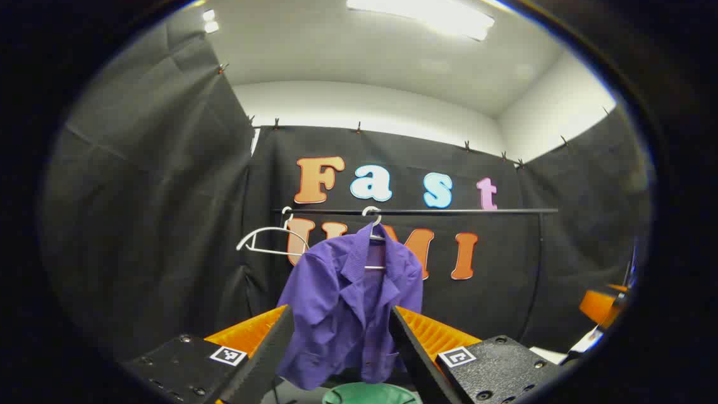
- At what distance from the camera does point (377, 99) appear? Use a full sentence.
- The camera is separated from point (377, 99) by 207.6 cm.
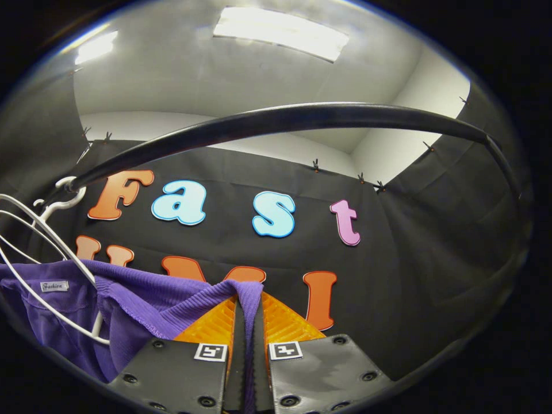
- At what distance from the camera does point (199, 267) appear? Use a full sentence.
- The camera is separated from point (199, 267) by 57.8 cm.
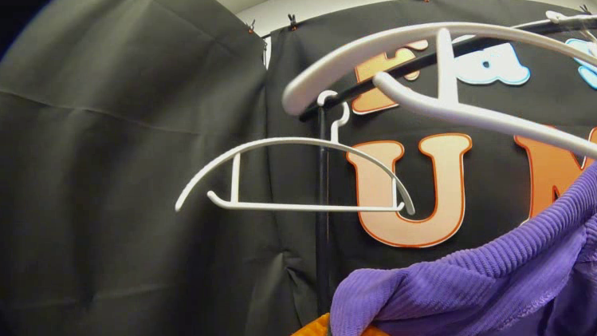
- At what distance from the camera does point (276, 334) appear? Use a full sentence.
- The camera is separated from point (276, 334) by 56.8 cm.
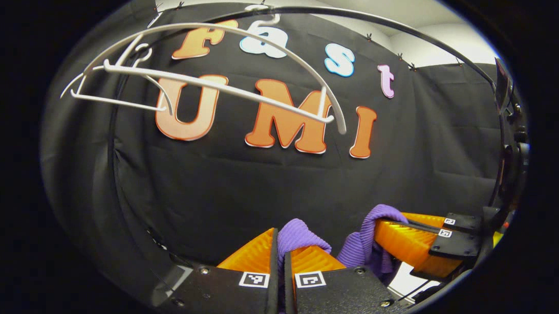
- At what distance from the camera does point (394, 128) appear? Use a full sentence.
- The camera is separated from point (394, 128) by 80.3 cm.
